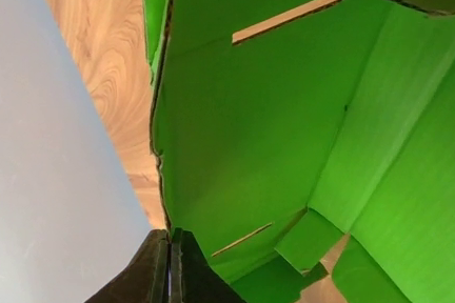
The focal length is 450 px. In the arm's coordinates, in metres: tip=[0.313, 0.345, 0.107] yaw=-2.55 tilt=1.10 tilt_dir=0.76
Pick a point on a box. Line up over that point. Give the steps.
Box: at (386, 117)
Going straight down, the gripper lands at: (366, 138)
Offset right in the image ≈ 0.000 m
Offset up in the image ≈ 0.011 m
Image right, in the arm's axes = (cos(yaw), sin(yaw)) = (cos(-2.55), sin(-2.55)) = (-0.830, -0.558)
Image up, in the arm's axes = (-sin(yaw), cos(yaw)) = (0.558, -0.830)
Move = offset right × image right + offset up × image up = 0.000 × (-0.830, -0.558) + 0.011 × (0.558, -0.830) = (0.006, -0.009) m
New position = tip + move = (0.313, 0.345) + (0.006, -0.009) = (0.319, 0.336) m
Distance to move = √(0.006² + (-0.009)²) = 0.011 m
Lined up before moving (within 0.02 m)? 0.011 < 0.02, so yes
